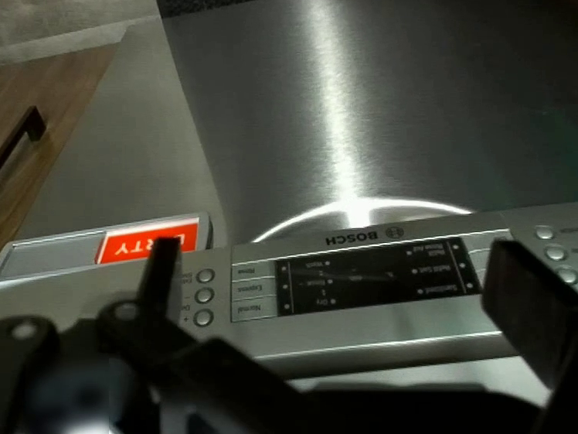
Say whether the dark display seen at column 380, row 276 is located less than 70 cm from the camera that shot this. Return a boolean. true
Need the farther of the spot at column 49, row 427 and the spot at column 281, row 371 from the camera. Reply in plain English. The spot at column 281, row 371, I'd say.
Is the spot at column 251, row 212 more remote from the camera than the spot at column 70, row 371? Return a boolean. true
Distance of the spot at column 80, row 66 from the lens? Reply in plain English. It's about 87.2 cm away.
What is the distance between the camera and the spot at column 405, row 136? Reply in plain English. I'd estimate 51.6 cm.
